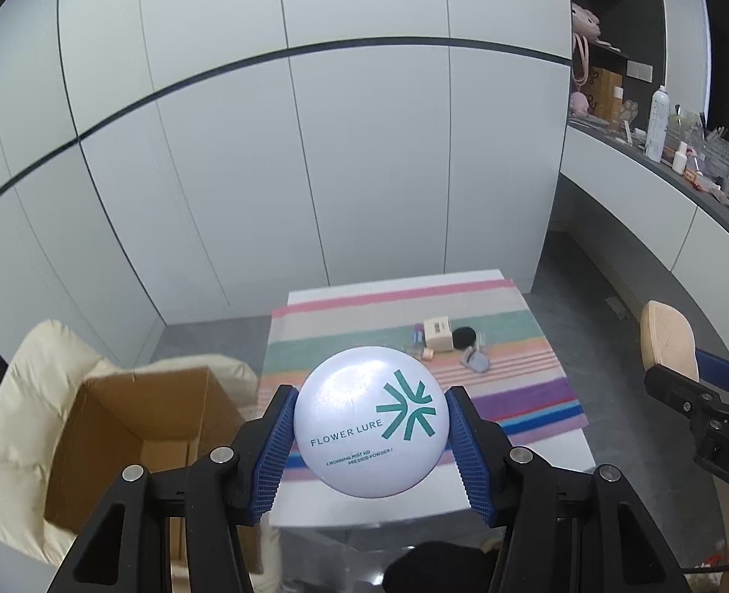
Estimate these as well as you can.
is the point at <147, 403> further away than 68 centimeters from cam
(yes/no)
no

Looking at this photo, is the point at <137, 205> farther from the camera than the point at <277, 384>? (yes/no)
yes

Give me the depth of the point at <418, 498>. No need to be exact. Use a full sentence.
In camera coordinates, the point at <418, 498> has a depth of 40 centimeters.

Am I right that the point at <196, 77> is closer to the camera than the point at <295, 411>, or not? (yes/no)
no

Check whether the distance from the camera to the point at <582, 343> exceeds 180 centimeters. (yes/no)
no

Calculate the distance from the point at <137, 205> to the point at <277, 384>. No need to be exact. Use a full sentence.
The 3D distance between the point at <137, 205> and the point at <277, 384> comes to 98 centimeters.

